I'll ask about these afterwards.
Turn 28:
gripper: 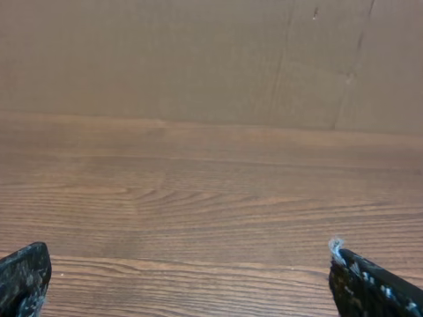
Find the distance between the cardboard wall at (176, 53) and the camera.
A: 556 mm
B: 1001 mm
A
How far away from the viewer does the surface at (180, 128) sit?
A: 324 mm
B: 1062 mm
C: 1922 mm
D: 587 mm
D
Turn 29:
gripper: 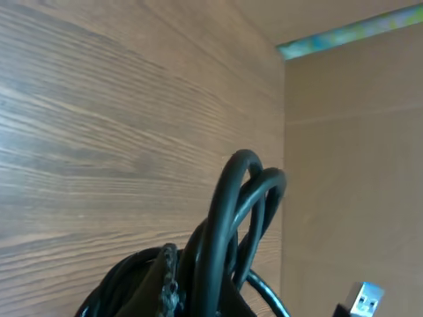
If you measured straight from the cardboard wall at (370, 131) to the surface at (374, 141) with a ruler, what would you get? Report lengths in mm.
26 mm
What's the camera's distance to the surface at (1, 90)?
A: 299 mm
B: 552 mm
A
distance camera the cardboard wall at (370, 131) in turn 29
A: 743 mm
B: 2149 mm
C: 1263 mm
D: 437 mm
A
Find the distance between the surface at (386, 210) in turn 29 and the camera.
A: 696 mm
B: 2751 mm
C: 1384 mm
A
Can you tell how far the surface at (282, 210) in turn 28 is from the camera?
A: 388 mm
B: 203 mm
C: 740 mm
A
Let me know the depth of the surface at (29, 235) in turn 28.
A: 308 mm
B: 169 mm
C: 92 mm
A
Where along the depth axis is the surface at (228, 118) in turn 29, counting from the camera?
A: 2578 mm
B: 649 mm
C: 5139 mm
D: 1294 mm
B
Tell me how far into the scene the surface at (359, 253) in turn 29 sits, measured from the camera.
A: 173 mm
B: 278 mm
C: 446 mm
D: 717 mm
D
